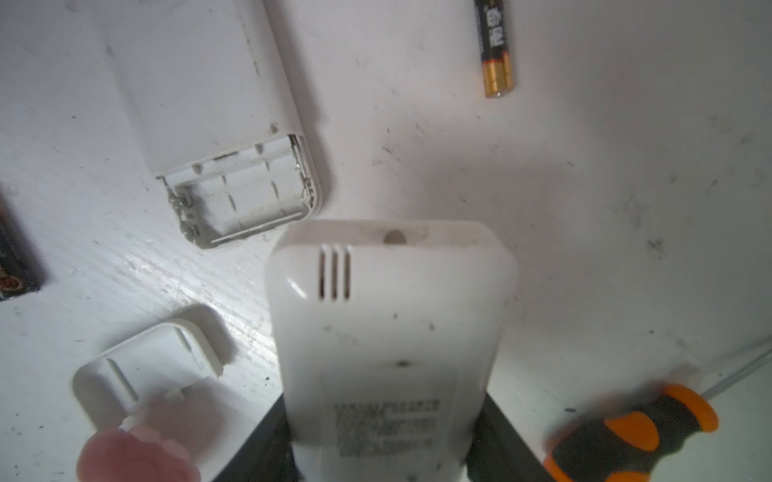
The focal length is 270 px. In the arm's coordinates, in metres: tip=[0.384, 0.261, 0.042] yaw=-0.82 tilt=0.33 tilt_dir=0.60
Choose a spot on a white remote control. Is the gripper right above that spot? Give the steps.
White remote control: at (388, 333)
Going straight down, the gripper lands at: (381, 391)
Error right in the image ≈ 0.000 m
Error up in the image ≈ 0.037 m
Image right, in the arm's axes = (cos(yaw), sin(yaw)) = (cos(-0.82), sin(-0.82)) = (0.682, -0.731)
Image up, in the arm's axes = (-sin(yaw), cos(yaw)) = (0.731, 0.682)
Move = error right × image right + error up × image up = 0.000 × (0.682, -0.731) + 0.037 × (0.731, 0.682) = (0.027, 0.025) m
Target = tip + move = (0.384, 0.261) + (0.027, 0.025) = (0.411, 0.286) m
Length of the move = √(0.027² + 0.025²) = 0.037 m
Lined up (within 0.02 m)? 0.037 ≥ 0.02, so no
